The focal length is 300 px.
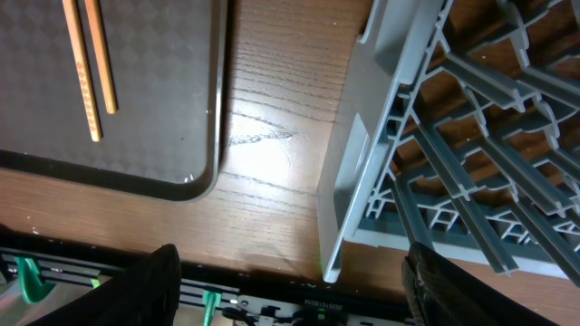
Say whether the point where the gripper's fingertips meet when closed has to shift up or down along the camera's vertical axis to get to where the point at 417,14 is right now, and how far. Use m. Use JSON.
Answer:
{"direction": "up", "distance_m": 0.090}

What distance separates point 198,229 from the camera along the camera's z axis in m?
0.330

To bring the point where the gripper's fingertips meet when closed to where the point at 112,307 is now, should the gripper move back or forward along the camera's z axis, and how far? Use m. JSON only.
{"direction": "back", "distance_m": 0.034}

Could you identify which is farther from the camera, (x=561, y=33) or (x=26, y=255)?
(x=26, y=255)

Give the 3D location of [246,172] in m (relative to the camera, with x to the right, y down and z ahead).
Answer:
(-0.039, 0.010, 0.283)

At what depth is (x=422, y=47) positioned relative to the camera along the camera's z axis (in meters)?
0.117

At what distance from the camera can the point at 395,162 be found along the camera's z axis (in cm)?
25.7

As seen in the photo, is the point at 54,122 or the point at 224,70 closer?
the point at 224,70

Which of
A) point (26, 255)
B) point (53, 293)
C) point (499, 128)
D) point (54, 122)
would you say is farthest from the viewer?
point (53, 293)

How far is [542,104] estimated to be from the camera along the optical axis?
0.199 metres

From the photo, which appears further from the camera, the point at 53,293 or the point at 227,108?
the point at 53,293

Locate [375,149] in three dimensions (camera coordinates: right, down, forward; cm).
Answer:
(4.3, -0.6, 14.2)

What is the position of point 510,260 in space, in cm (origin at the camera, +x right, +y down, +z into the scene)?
(14.3, 6.3, 18.6)

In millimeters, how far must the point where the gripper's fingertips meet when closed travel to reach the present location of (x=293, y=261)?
261

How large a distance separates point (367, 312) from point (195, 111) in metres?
0.292

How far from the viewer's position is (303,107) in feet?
0.794

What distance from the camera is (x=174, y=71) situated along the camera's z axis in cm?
23.3

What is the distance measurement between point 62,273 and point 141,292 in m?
0.402

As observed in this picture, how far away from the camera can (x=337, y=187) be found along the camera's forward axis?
204mm

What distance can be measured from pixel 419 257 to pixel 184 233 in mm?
299

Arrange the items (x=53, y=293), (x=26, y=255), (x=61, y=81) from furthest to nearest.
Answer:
(x=53, y=293) > (x=26, y=255) > (x=61, y=81)

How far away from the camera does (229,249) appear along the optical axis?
343 mm

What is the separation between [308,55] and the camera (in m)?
0.220

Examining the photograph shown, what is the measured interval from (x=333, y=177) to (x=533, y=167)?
0.125 m

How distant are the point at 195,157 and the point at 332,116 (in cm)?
13.1

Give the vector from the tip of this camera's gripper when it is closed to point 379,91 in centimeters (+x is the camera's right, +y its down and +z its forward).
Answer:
(4.4, -6.8, 4.6)

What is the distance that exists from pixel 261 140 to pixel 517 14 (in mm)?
195
